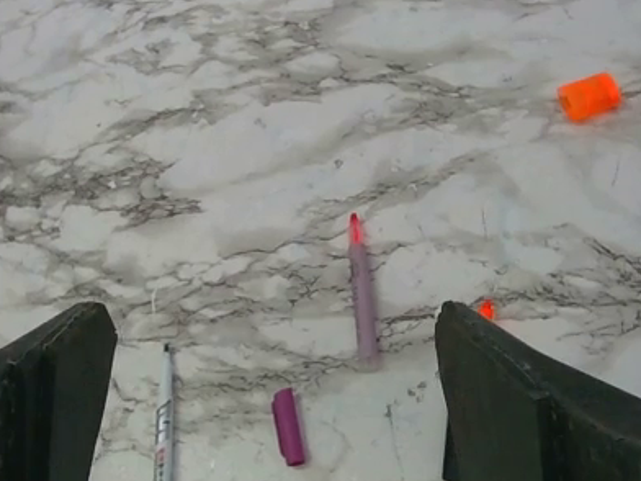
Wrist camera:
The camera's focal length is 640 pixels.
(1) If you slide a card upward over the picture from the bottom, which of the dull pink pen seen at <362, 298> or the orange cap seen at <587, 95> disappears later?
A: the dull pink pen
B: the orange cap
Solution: B: the orange cap
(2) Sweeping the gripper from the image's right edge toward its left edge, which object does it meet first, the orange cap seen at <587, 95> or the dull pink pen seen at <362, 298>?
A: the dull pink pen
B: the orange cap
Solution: B: the orange cap
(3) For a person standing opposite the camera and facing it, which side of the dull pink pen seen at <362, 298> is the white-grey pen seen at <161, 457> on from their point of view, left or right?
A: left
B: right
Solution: B: right
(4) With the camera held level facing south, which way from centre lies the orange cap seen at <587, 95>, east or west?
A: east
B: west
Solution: B: west
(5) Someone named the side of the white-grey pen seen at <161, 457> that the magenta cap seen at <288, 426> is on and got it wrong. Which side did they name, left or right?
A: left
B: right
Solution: A: left
